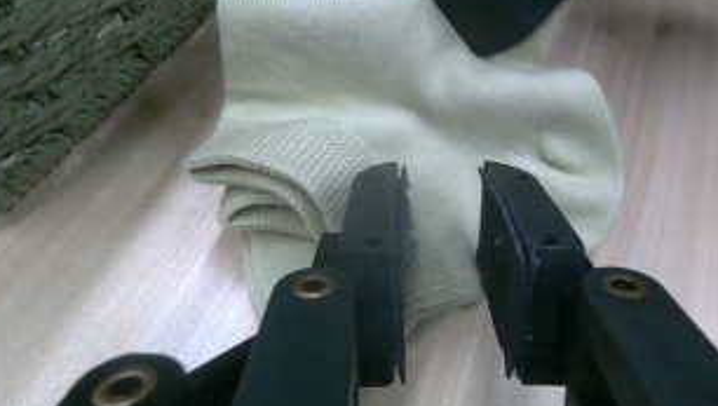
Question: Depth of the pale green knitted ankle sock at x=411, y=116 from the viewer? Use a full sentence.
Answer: From the look of it, the pale green knitted ankle sock at x=411, y=116 is 9.7 centimetres from the camera.

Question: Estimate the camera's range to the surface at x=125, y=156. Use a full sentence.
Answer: The surface at x=125, y=156 has a depth from the camera of 13.5 centimetres.

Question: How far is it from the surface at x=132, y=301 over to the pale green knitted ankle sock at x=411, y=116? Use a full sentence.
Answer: The distance of the surface at x=132, y=301 from the pale green knitted ankle sock at x=411, y=116 is about 7.4 centimetres.

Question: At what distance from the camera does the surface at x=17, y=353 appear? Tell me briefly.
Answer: The surface at x=17, y=353 is at a depth of 10.9 centimetres.

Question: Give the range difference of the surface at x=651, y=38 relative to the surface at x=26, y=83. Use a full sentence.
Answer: The surface at x=651, y=38 is farther from the camera than the surface at x=26, y=83 by 8.0 centimetres.

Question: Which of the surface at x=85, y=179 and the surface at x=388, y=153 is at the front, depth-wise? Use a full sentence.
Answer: Comparing the surface at x=85, y=179 with the surface at x=388, y=153, the nearer to the camera is the surface at x=388, y=153.

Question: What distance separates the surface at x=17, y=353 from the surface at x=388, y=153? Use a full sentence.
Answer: The distance from the surface at x=17, y=353 to the surface at x=388, y=153 is 8.6 centimetres.

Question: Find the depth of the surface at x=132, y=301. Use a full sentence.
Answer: Looking through the camera, the surface at x=132, y=301 is about 11.7 centimetres away.

